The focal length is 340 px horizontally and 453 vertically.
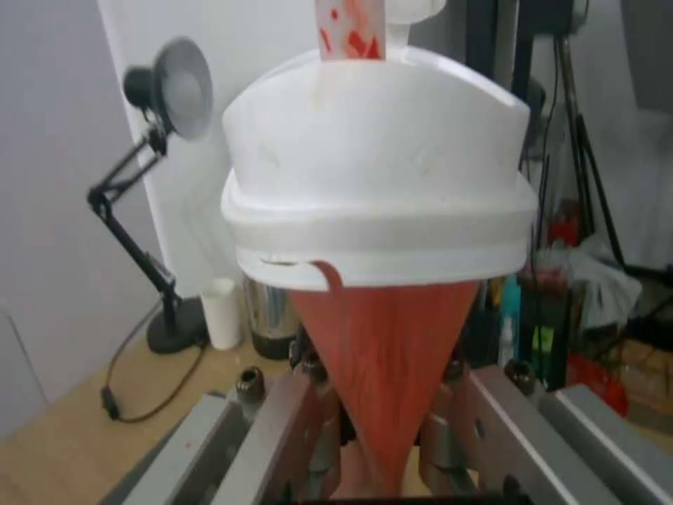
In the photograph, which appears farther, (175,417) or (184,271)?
(184,271)

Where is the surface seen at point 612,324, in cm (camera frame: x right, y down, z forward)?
(126.2, 23.8, 155.2)

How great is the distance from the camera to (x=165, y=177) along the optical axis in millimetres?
970

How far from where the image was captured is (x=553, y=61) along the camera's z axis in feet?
6.702

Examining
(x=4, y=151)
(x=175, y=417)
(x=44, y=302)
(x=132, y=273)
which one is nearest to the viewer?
(x=175, y=417)

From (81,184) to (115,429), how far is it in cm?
59.2

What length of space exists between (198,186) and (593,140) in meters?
2.468

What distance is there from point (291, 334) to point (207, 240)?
431 mm

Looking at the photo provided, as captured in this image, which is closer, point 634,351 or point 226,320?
point 226,320

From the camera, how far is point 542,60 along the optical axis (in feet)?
6.774

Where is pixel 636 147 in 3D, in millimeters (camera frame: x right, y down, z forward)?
(1858, -506, 2099)

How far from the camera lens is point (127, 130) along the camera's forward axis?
0.976 metres

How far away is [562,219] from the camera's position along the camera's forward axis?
7.116ft

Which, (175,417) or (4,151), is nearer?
(175,417)

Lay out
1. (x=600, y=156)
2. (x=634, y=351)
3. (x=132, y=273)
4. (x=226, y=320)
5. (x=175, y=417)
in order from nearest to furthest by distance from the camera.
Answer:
(x=175, y=417)
(x=226, y=320)
(x=132, y=273)
(x=634, y=351)
(x=600, y=156)

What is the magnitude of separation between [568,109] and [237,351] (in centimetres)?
226.0

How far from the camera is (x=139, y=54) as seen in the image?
2.818 feet

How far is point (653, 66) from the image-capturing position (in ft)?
3.936

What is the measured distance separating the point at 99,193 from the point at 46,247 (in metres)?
0.356

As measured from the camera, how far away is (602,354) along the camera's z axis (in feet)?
5.148

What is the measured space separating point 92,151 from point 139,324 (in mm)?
429

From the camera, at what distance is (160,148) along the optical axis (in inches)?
24.01

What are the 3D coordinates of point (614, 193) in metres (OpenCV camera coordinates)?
(1.829, -0.310, 2.229)
